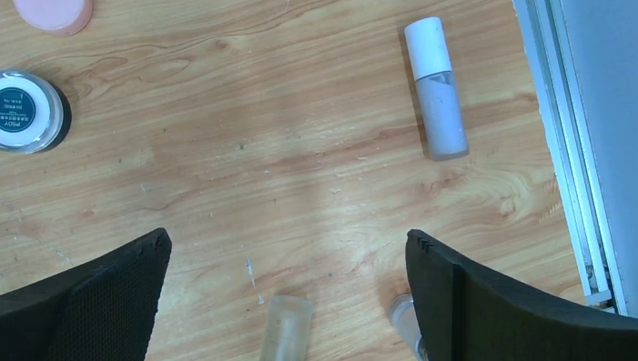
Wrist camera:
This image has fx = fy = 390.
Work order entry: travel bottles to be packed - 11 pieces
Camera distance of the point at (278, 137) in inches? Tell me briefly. Close to 13.3 inches.
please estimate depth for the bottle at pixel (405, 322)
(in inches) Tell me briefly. About 12.8 inches from the camera.
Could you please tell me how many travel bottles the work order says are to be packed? 11 pieces
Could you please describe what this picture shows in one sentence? Two dark gripper fingers reach over a wood-grain surface with several small containers on it, including a white-capped bottle, a round jar and a frosted tube-like item, beside a pale blue-grey panel with a metallic edge.
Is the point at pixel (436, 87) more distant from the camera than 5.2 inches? Yep
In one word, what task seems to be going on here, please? Picking
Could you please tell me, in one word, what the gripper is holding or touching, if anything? Nothing
